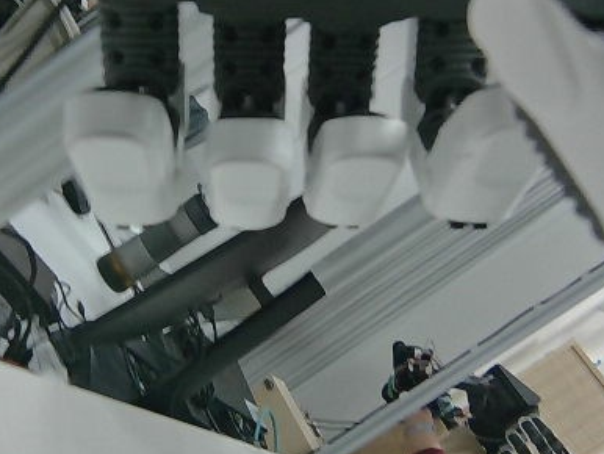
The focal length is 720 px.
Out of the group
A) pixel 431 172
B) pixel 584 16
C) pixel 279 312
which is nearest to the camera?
pixel 584 16

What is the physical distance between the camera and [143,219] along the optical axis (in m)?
0.16

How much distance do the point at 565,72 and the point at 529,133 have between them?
0.01 m

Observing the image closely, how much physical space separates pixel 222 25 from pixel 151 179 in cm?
3.3

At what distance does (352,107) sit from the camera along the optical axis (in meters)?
0.15

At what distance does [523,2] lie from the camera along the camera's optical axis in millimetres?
77

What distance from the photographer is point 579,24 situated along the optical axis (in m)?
0.07

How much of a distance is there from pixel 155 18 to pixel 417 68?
0.06 metres

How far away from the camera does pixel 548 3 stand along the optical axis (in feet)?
0.25

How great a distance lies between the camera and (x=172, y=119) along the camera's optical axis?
5.84 inches

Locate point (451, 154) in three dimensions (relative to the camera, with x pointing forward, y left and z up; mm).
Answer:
(155, -32, 16)

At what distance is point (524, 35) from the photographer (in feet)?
0.26

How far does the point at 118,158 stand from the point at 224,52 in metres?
0.03

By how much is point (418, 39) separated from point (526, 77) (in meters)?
0.08

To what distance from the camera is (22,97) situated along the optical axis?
41.0cm

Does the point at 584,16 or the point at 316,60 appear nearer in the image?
the point at 584,16

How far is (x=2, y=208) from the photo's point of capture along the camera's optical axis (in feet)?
1.43

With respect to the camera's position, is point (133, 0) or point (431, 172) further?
point (431, 172)

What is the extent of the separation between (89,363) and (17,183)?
1.733 ft

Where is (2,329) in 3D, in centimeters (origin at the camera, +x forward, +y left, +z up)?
(78.0, 32.9, -11.3)

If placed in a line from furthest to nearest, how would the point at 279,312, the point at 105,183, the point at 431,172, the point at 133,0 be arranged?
the point at 279,312 → the point at 431,172 → the point at 105,183 → the point at 133,0

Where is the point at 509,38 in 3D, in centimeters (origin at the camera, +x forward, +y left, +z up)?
(8.0, -2.3, 2.1)

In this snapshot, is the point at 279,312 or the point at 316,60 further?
the point at 279,312
